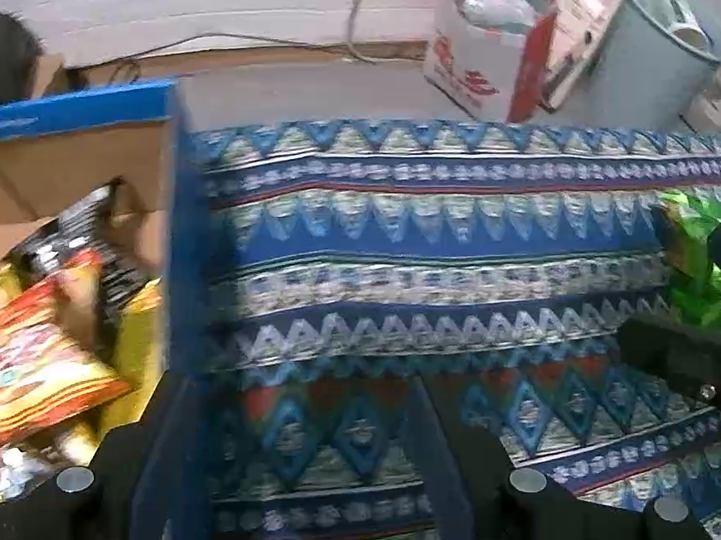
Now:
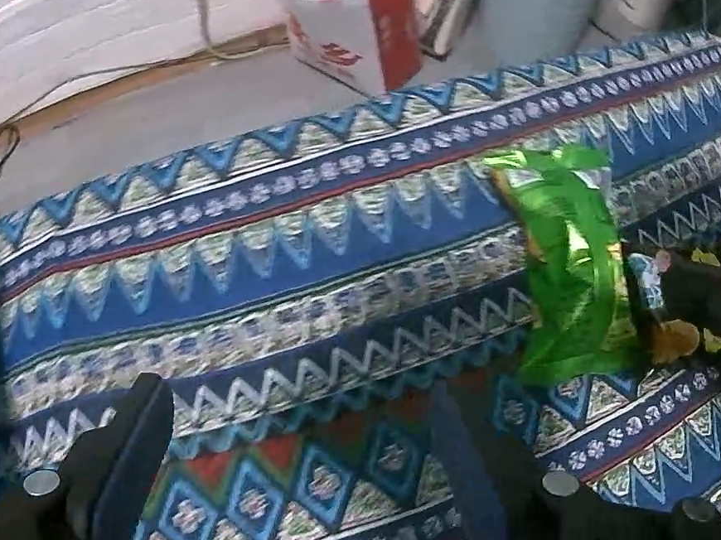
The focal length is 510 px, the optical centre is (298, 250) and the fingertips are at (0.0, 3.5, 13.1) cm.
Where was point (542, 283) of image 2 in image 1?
[687, 294]
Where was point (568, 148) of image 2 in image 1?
[712, 202]
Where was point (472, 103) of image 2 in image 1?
[645, 151]
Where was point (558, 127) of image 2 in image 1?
[697, 187]
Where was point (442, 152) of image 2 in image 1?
[624, 182]
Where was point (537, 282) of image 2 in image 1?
[682, 292]
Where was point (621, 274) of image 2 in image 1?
out of view
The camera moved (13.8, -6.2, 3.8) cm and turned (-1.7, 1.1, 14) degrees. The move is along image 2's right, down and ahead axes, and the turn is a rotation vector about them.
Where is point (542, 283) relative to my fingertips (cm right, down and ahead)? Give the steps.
Same point in image 1: (687, 294)
Lens distortion: too large to triangulate
Depth by eye ≈ 25.5 cm
Right of the camera ≈ 13.3 cm
Down from the camera ≈ 1.8 cm
From the fingertips = (right, down, depth) - fingertips = (13.3, 1.8, 25.5) - (0.0, 3.5, 13.1) = (13.3, -1.7, 12.4) cm
If I closed now, would that point be between the fingertips? no
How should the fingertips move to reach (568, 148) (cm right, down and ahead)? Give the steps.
Same point in image 1: (712, 202)
Lens distortion: too large to triangulate
Depth by eye ≈ 26.1 cm
Right of the camera ≈ 15.6 cm
Down from the camera ≈ -5.9 cm
From the fingertips = (right, down, depth) - fingertips = (15.6, -5.9, 26.1) - (0.0, 3.5, 13.1) = (15.6, -9.4, 13.0) cm
If I closed now, would that point be between the fingertips? no
